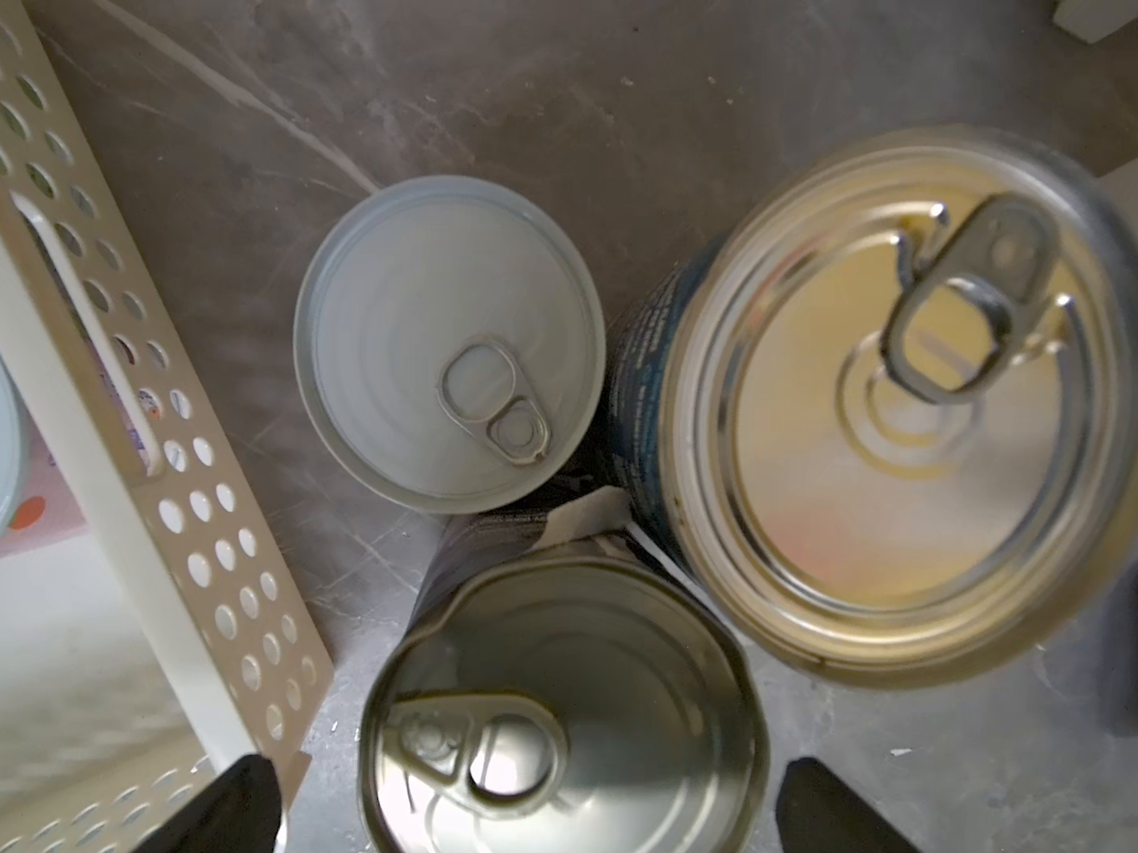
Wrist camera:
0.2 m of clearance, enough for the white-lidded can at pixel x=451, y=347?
yes

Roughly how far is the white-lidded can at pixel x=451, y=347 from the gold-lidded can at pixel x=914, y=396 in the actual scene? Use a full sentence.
The white-lidded can at pixel x=451, y=347 and the gold-lidded can at pixel x=914, y=396 sit about 9.5 cm from each other.

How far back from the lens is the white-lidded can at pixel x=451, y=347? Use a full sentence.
The depth of the white-lidded can at pixel x=451, y=347 is 13.3 cm.

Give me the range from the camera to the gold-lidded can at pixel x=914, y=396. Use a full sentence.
The camera is separated from the gold-lidded can at pixel x=914, y=396 by 9.0 cm.

